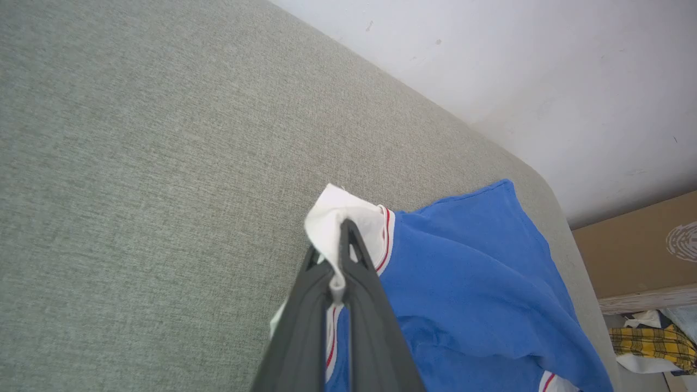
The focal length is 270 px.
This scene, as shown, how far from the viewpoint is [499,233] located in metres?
0.324

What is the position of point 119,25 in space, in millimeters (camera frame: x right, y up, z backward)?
(-178, 128, -203)

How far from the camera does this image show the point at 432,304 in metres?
0.220

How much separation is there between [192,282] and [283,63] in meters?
0.224

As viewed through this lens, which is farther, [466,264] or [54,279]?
[466,264]

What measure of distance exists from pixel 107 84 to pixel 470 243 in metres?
0.336

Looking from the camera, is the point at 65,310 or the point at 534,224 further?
the point at 534,224

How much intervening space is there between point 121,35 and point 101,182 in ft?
0.421

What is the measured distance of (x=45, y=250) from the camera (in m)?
0.129

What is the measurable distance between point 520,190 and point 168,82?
1.583 feet

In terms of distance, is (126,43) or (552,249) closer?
(126,43)

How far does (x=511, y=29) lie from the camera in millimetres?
478

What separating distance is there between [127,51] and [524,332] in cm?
41.9

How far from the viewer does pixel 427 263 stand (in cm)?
23.1

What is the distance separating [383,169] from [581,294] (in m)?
0.386

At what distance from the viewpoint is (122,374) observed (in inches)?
5.09

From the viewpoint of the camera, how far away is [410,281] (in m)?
0.220

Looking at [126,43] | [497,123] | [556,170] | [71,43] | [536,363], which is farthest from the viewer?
[556,170]

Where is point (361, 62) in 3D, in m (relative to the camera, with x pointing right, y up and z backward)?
(0.022, 0.174, -0.370)

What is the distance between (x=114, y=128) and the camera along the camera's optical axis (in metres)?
0.166

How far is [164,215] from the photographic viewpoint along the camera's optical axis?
161 millimetres

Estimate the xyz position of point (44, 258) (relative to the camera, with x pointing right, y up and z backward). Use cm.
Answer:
(-15.3, -3.6, -12.8)

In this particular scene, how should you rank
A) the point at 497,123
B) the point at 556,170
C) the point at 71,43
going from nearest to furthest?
the point at 71,43 → the point at 497,123 → the point at 556,170
